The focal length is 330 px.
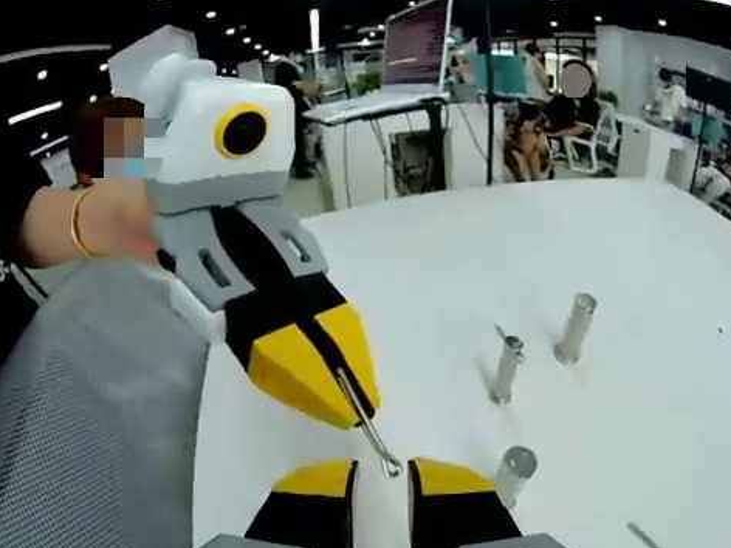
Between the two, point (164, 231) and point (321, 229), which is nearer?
point (164, 231)

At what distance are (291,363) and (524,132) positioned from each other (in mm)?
2259

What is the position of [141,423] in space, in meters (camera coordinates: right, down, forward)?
(-0.211, 0.132, 0.231)

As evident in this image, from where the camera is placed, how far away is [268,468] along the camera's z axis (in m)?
0.201

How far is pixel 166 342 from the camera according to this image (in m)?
0.305

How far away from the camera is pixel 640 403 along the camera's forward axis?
7.31 inches

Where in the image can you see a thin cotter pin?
(372, 435)

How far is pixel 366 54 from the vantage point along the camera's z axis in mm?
4051

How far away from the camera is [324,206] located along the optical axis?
271.5cm

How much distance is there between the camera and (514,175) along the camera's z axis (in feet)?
6.786

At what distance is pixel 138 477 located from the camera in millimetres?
193

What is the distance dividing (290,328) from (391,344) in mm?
182

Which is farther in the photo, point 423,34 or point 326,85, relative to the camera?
point 326,85

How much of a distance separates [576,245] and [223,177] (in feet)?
1.439

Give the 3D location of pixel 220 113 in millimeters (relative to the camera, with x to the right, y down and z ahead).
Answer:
(-62, -71, 121)

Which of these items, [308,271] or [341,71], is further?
[341,71]

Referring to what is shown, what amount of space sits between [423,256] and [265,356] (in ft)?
1.057

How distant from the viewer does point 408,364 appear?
269mm
